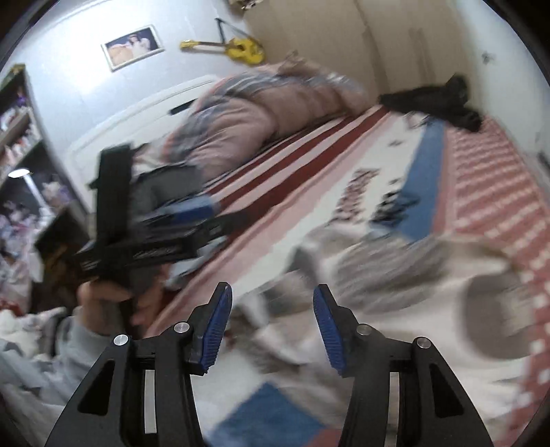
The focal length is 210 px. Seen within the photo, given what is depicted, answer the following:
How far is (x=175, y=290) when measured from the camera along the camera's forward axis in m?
0.330

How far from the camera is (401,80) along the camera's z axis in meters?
1.172

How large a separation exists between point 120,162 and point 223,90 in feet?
2.865

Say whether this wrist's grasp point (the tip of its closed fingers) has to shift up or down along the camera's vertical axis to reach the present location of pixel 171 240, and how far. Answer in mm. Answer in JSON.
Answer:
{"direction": "up", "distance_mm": 32}

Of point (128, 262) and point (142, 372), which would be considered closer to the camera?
point (142, 372)

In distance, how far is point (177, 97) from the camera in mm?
1300

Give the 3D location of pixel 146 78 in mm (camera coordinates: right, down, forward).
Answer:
(-1012, -1272, 1149)

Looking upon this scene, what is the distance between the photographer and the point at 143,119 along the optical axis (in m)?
1.162

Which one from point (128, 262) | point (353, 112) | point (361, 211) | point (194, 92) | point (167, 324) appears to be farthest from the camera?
point (194, 92)

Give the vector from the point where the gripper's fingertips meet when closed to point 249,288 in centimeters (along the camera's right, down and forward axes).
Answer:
(-3.0, 3.8, 15.5)

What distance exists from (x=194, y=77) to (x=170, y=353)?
210.7 cm

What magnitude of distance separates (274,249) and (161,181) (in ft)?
0.742

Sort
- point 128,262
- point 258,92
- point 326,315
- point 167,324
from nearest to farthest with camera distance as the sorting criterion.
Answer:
point 326,315 → point 128,262 → point 167,324 → point 258,92

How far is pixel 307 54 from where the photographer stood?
149.9 centimetres

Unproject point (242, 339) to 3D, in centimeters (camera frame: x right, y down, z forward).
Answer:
(-3.1, 11.9, 21.7)

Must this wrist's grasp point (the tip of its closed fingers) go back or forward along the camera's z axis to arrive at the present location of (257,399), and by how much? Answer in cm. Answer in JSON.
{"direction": "forward", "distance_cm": 3.2}

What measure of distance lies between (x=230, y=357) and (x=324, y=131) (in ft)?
2.873

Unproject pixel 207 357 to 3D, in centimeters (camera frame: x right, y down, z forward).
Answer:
(-2.5, 4.8, 7.1)

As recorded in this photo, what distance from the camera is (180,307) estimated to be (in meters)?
0.297

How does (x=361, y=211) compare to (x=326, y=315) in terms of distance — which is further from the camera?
(x=361, y=211)

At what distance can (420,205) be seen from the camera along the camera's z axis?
0.282 meters

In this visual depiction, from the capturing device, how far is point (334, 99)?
2.650 ft

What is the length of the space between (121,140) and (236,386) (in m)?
1.570

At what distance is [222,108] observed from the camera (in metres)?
0.774

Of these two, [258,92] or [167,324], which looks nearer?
[167,324]

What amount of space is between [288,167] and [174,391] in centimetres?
59.8

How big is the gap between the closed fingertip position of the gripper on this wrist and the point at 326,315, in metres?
0.044
